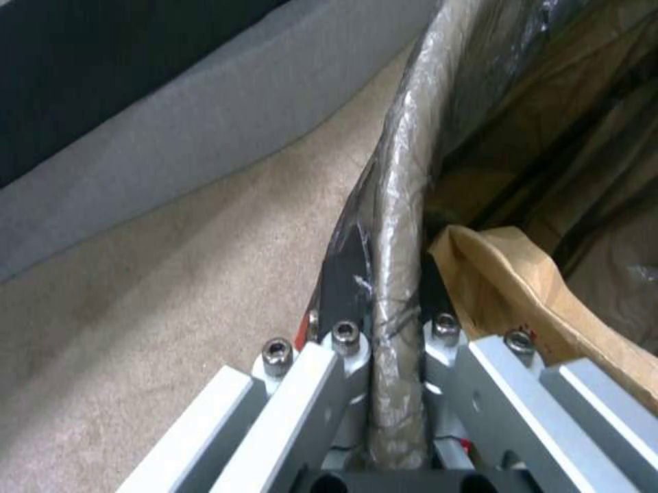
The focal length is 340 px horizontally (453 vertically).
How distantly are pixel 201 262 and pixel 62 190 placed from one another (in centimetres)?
20.9

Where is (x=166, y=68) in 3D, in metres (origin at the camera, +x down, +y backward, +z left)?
(-0.176, -0.432, 0.211)

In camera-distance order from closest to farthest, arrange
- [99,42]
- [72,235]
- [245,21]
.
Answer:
[99,42] → [245,21] → [72,235]

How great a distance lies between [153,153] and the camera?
503 mm

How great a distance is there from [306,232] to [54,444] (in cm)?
40.5

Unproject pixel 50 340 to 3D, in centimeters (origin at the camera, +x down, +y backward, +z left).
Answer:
(10.6, -49.7, 42.1)

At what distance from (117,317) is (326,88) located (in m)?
0.444

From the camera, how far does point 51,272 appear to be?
54.5 centimetres

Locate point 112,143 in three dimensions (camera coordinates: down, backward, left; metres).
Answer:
(-0.110, -0.463, 0.304)

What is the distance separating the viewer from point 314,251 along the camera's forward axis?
20.87 inches

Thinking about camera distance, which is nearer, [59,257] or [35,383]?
[35,383]

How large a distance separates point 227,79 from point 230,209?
0.165 metres

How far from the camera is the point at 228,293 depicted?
514mm

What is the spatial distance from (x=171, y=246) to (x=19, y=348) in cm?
24.2

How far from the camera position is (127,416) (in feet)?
1.460

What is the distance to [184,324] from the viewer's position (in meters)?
0.496

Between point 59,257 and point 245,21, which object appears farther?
point 59,257

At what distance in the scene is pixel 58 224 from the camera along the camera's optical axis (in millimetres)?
518

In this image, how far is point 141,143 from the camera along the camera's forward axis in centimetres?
48.2

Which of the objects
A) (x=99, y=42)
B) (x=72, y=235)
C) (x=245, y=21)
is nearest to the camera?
(x=99, y=42)

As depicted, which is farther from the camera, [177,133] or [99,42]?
[177,133]

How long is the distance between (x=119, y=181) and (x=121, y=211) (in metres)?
0.056

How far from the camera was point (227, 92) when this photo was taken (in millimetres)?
495
